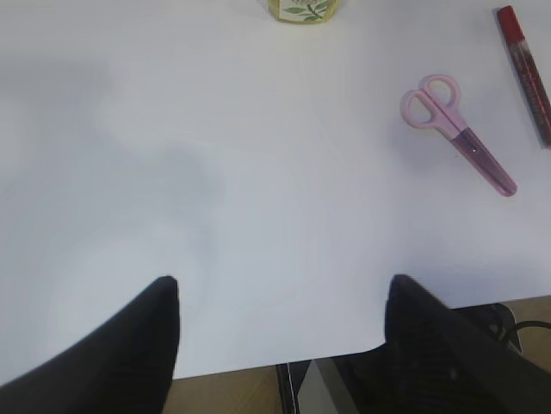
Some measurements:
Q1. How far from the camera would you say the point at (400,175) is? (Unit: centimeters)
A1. 36.7 cm

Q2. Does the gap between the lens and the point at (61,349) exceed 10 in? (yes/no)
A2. Yes

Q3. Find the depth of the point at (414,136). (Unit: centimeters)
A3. 37.0 cm

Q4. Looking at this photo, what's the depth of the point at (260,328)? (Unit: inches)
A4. 13.9 in

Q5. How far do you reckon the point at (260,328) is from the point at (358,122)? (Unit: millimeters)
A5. 194 mm

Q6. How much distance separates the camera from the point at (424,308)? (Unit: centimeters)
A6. 9.7 cm

